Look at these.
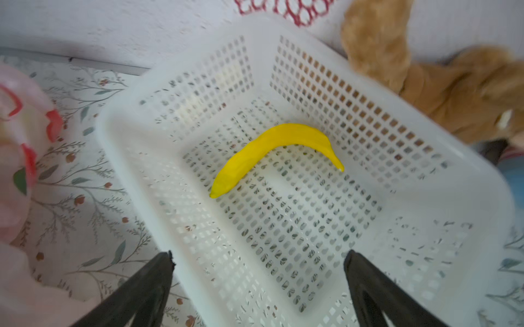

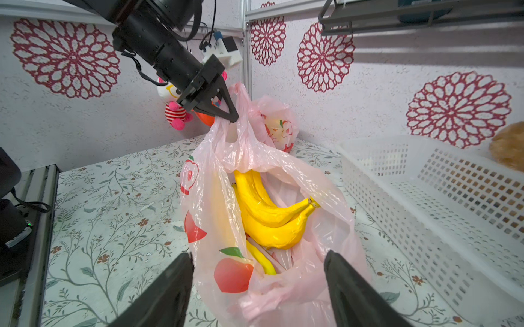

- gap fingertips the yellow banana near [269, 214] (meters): 0.193
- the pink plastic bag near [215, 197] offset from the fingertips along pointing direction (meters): 0.161
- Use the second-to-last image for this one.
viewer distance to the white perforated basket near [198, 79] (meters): 0.254
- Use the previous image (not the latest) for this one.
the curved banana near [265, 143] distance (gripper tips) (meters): 0.199
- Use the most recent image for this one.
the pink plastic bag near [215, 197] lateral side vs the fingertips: left
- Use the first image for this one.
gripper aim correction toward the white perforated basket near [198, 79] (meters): left by 0.088 / up by 0.067
